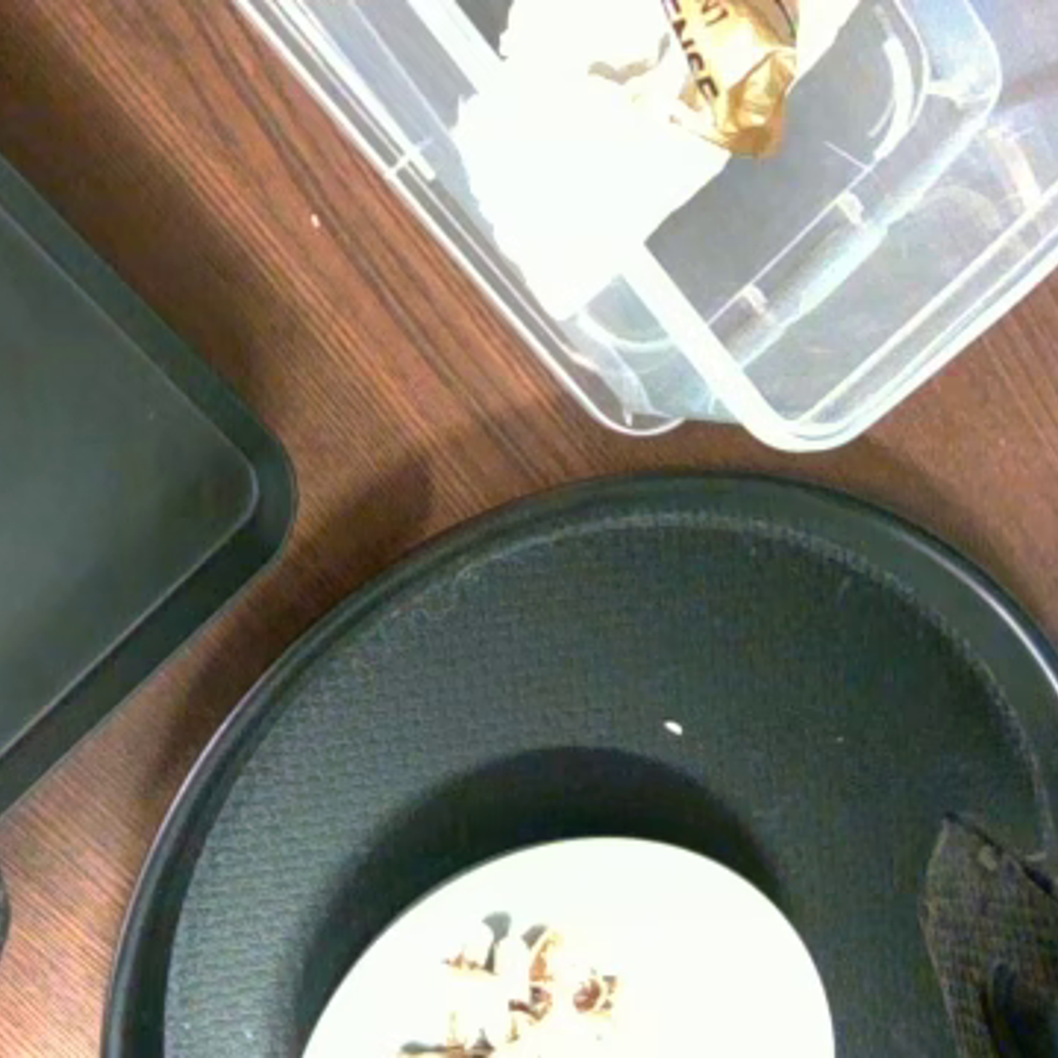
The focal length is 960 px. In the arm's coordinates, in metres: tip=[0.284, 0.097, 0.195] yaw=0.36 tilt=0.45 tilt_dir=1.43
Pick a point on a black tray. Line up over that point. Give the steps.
Black tray: at (695, 662)
Spot straight below the gripper: (316, 598)
Gap right in the picture ≈ 0.127 m
Gap up in the picture ≈ -0.023 m
Picture right, in the arm's axes = (cos(yaw), sin(yaw)) = (cos(0.36), sin(0.36)) = (0.936, 0.352)
Picture up, in the arm's axes = (-sin(yaw), cos(yaw)) = (-0.352, 0.936)
Move = gap right * picture right + gap up * picture up = 0.127 * (0.936, 0.352) + (-0.023) * (-0.352, 0.936) = (0.127, 0.023) m
Goal = tip + move = (0.284, 0.097) + (0.127, 0.023) = (0.411, 0.120) m
Length of the move = sqrt(0.127^2 + 0.023^2) = 0.129 m
Already lined up (within 0.02 m)? 0.129 >= 0.02, so no
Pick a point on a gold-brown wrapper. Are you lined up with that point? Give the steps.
Gold-brown wrapper: at (747, 57)
Spot straight below the gripper: (316, 598)
Gap right in the picture ≈ 0.115 m
Gap up in the picture ≈ 0.157 m
Picture right, in the arm's axes = (cos(yaw), sin(yaw)) = (cos(0.36), sin(0.36)) = (0.936, 0.352)
Picture up, in the arm's axes = (-sin(yaw), cos(yaw)) = (-0.352, 0.936)
Move = gap right * picture right + gap up * picture up = 0.115 * (0.936, 0.352) + 0.157 * (-0.352, 0.936) = (0.052, 0.187) m
Goal = tip + move = (0.284, 0.097) + (0.052, 0.187) = (0.336, 0.284) m
Length of the move = sqrt(0.052^2 + 0.187^2) = 0.194 m
Lined up (within 0.02 m)? 0.194 >= 0.02, so no
